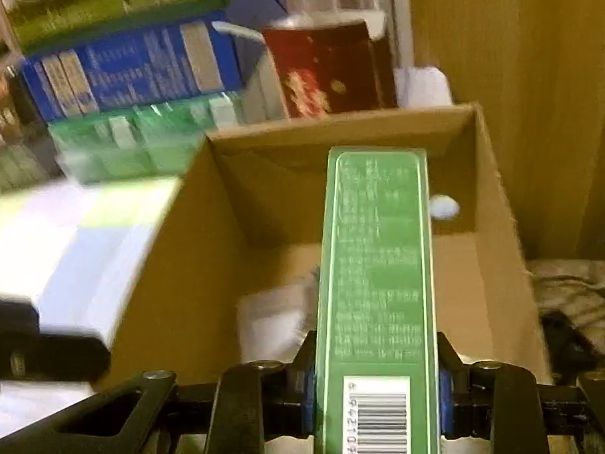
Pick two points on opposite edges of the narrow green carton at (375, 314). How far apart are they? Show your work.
True size ≈ 2.7 cm
Edge pixels: (319, 314), (434, 314)
Apparent size = 434 − 319 = 115 px
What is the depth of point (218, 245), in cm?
38.3
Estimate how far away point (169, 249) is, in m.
0.305
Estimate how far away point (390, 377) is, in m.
0.107
